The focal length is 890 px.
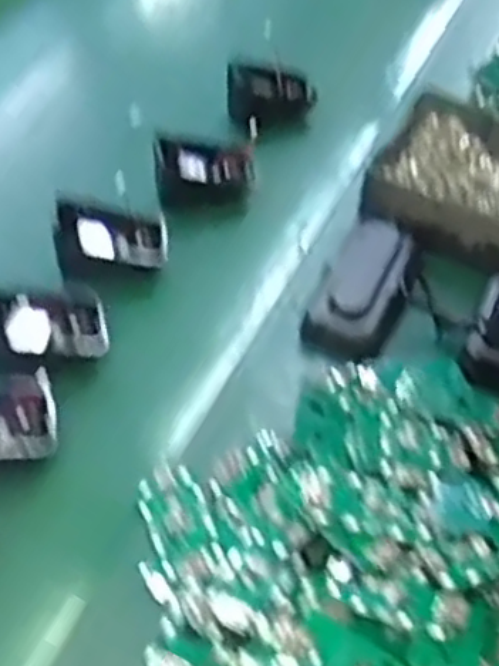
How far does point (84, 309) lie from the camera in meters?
0.532

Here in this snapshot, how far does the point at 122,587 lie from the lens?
424 mm

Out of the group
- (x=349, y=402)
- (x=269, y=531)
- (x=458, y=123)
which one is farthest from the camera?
(x=458, y=123)

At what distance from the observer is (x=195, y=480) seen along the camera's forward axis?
46.2 centimetres

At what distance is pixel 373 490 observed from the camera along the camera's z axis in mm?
437

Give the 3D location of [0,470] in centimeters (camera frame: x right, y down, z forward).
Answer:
(-12.6, 7.0, 45.8)

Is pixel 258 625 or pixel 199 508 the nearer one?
pixel 258 625

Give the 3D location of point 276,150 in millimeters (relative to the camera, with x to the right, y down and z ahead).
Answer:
(20, -129, 635)

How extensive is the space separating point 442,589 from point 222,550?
0.107 m

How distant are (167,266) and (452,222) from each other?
186 mm

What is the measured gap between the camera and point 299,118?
27.50 inches

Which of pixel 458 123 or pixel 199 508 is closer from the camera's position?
pixel 199 508

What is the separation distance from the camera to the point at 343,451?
453 millimetres

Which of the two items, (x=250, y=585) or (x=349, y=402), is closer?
(x=250, y=585)

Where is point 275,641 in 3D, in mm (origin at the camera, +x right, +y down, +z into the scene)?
(12, 138, 394)

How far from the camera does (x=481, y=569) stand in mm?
416

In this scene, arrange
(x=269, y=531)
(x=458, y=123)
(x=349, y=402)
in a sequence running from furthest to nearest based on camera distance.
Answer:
1. (x=458, y=123)
2. (x=349, y=402)
3. (x=269, y=531)

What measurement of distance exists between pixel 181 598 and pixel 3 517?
0.104m

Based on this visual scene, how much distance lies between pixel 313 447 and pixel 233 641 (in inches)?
4.25

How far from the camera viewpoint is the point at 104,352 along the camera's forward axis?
20.39 inches

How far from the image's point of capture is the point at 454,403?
1.618 feet

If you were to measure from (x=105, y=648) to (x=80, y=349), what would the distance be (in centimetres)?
17.4

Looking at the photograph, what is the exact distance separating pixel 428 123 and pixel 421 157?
0.025 meters
